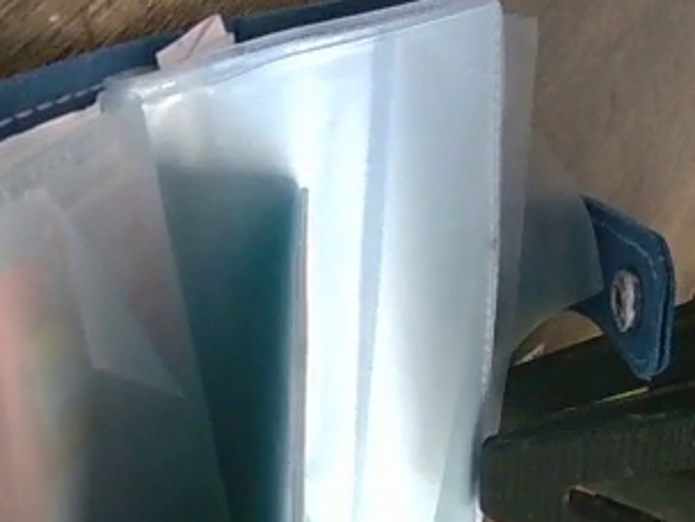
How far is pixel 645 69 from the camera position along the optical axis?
0.714ft

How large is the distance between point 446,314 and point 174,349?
0.051m

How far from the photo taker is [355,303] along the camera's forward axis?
4.57 inches

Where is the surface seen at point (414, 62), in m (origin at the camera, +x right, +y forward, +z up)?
(0.008, 0.118, 0.025)

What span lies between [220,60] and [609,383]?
10.4 cm

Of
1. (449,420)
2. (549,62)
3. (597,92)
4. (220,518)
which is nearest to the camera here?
(220,518)

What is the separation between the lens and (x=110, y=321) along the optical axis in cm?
8.7

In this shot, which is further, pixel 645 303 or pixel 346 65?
pixel 645 303

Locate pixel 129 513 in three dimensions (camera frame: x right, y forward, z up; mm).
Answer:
(-23, 91, -26)

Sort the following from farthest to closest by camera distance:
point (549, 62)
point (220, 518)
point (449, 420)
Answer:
point (549, 62), point (449, 420), point (220, 518)

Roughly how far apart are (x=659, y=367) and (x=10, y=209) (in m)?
0.111

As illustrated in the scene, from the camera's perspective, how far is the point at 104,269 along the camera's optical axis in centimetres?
8.6

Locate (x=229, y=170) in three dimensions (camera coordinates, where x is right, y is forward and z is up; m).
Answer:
(-0.013, 0.096, 0.010)

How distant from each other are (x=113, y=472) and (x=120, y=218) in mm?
26

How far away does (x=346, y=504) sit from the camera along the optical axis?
125mm

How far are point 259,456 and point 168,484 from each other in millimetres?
15

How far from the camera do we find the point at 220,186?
0.096 meters

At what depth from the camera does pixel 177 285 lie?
94 mm

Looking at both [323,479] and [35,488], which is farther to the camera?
[323,479]

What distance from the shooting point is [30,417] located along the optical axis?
0.258 feet

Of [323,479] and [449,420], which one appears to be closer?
[323,479]

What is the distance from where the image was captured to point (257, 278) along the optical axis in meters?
0.102

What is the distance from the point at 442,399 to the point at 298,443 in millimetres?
39
